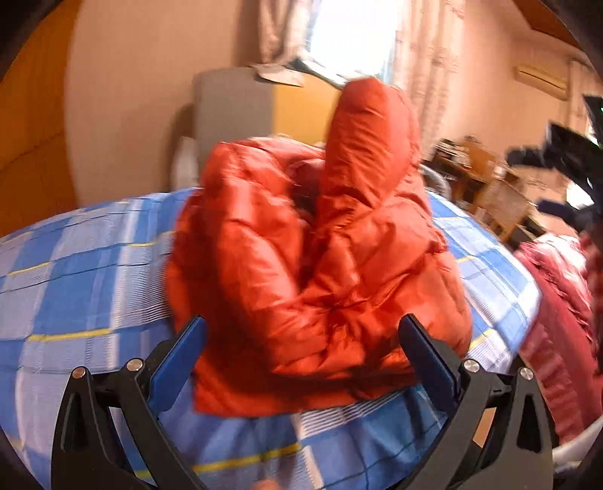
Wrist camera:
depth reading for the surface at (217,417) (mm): 139
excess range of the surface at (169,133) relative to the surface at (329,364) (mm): 899
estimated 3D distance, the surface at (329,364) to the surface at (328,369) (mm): 4
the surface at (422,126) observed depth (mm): 1354
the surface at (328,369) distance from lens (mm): 121
